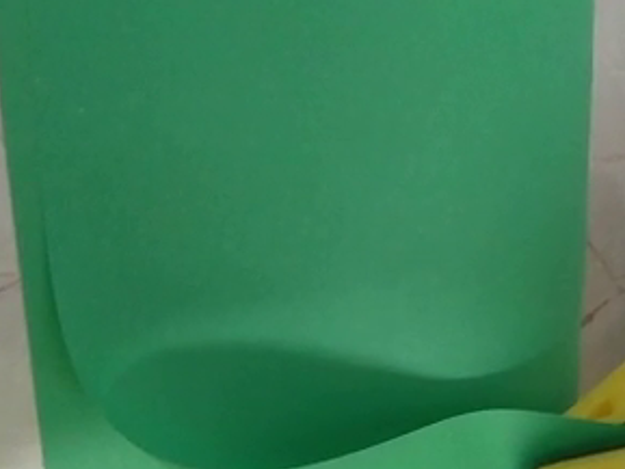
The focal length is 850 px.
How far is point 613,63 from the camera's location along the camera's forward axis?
0.504 feet

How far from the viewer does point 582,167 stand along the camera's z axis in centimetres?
15.3

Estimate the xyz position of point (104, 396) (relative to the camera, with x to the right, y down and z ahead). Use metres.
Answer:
(-0.027, 0.022, 0.117)

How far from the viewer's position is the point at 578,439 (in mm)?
135

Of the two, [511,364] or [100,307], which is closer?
[100,307]

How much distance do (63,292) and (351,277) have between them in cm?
4.3

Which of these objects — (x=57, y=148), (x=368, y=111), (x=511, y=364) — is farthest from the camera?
(x=511, y=364)

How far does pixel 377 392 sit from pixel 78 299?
50 mm

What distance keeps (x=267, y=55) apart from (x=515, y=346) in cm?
6.9

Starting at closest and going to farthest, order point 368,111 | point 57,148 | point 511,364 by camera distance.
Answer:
point 57,148 < point 368,111 < point 511,364

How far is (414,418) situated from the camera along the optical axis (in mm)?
142

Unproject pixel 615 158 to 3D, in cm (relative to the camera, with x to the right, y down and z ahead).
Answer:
(5.8, -1.5, 15.7)

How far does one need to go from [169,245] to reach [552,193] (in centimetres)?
7.1

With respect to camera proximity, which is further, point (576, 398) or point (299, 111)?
point (576, 398)

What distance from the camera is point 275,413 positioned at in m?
0.13

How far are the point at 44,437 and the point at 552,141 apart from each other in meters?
0.10

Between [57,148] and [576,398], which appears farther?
[576,398]

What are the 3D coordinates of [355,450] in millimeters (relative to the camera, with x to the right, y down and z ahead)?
(7, 35, 137)

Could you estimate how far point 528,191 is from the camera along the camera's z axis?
14.8 centimetres

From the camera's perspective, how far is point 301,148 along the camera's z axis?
0.13 meters

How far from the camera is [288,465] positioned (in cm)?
13.1

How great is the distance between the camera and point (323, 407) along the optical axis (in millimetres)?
133

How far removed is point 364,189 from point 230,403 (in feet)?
0.12
